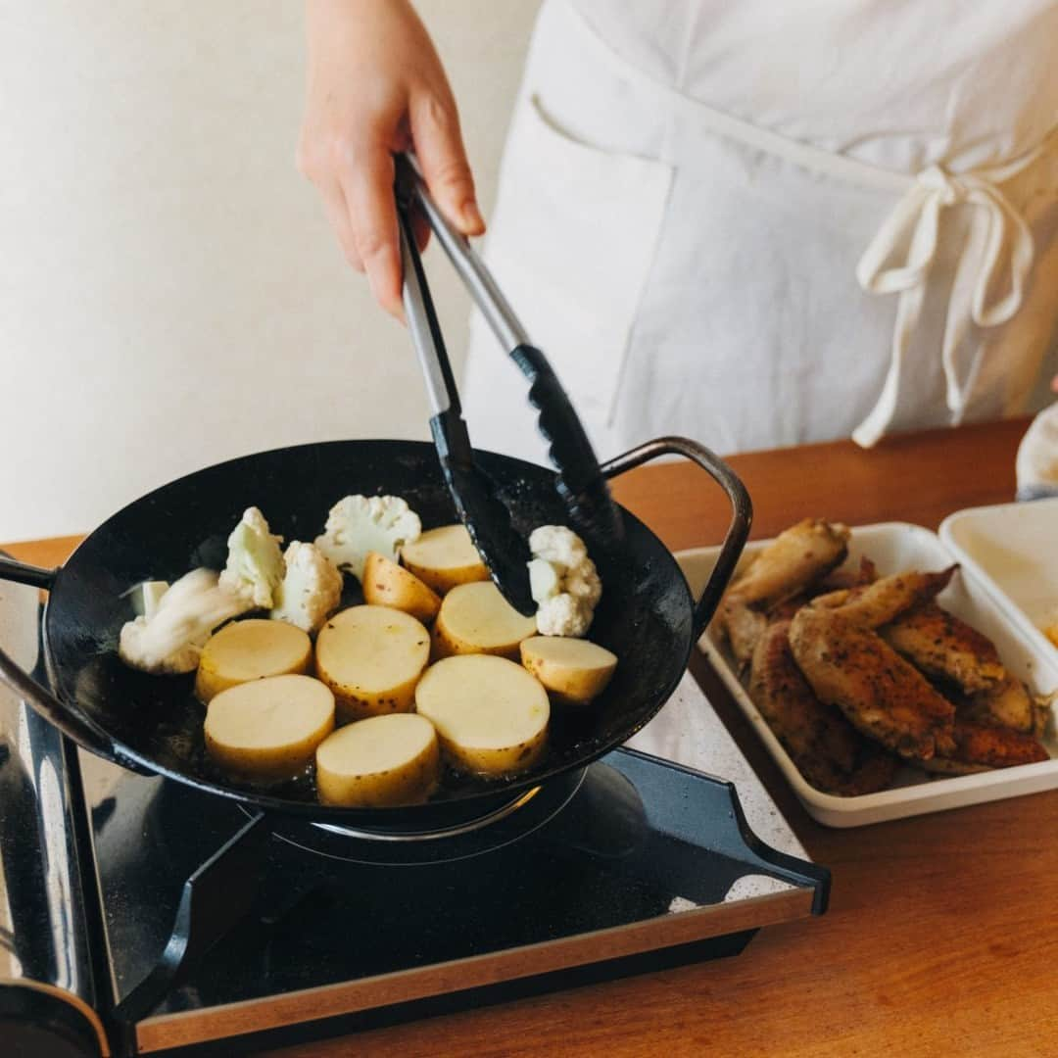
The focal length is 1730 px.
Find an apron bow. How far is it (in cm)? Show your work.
Position in the image: (921, 252)
Edges: (868, 447), (982, 171)
Size in the image = sqrt((982 - 868)**2 + (447 - 171)**2) = 299 px
Physical size ~ 18.9 cm
Depth = focal length * physical size / size in the image = 1730 * 18.9 / 299 = 109.4 cm
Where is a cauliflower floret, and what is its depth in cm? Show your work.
Position in the image: (180, 624)
Edges: (127, 664), (225, 589)
Size in the image = sqrt((225 - 127)**2 + (664 - 589)**2) = 123 px
Physical size ~ 5.4 cm
Depth = focal length * physical size / size in the image = 1730 * 5.4 / 123 = 76.0 cm
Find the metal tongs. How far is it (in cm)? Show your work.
Position in the image: (450, 411)
Edges: (399, 155), (536, 608)
Size in the image = sqrt((536 - 399)**2 + (608 - 155)**2) = 473 px
Physical size ~ 20.0 cm
Depth = focal length * physical size / size in the image = 1730 * 20.0 / 473 = 73.2 cm
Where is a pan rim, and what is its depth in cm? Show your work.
Position in the image: (362, 814)
Edges: (45, 660), (670, 697)
Size in the image = sqrt((670 - 45)**2 + (697 - 660)**2) = 626 px
Physical size ~ 23.6 cm
Depth = focal length * physical size / size in the image = 1730 * 23.6 / 626 = 65.2 cm
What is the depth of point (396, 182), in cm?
86.8
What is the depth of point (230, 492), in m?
0.833
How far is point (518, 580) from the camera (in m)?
0.768
